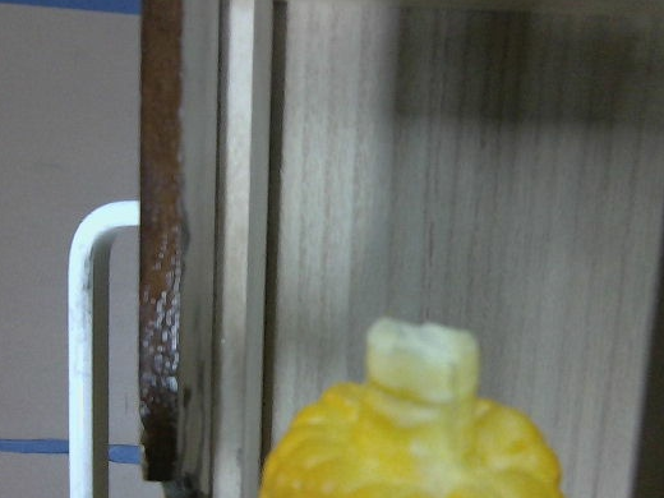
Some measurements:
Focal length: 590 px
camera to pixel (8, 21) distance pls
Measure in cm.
31.2 centimeters.
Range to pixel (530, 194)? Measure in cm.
20.1 centimeters.
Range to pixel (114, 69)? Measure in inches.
12.4 inches.
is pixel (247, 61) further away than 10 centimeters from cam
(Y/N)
Y.
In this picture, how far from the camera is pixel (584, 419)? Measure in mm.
208 millimeters.
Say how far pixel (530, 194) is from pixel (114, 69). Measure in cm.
22.7 centimeters.
